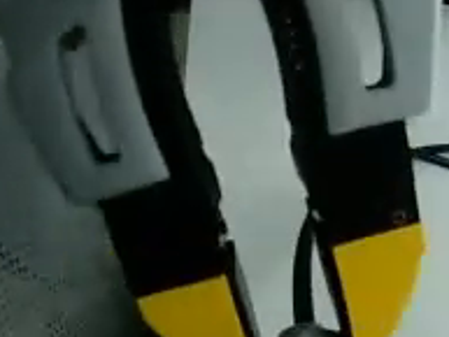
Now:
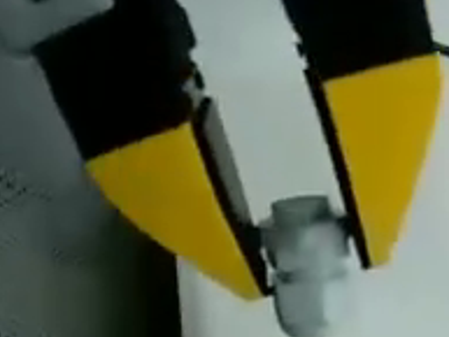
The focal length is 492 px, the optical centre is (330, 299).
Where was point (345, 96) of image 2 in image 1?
[348, 256]
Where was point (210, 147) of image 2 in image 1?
[238, 290]
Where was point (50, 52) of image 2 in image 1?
[111, 207]
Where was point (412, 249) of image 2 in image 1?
out of view
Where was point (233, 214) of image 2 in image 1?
out of view
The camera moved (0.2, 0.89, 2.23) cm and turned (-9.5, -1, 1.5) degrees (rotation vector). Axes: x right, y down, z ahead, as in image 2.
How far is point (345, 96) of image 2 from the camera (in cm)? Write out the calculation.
In image 1: (348, 256)
Lens distortion: too large to triangulate
Depth by eye ≈ 7.4 cm
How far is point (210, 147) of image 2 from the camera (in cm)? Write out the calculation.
In image 1: (238, 290)
Lens distortion: too large to triangulate
Depth by eye ≈ 8.3 cm
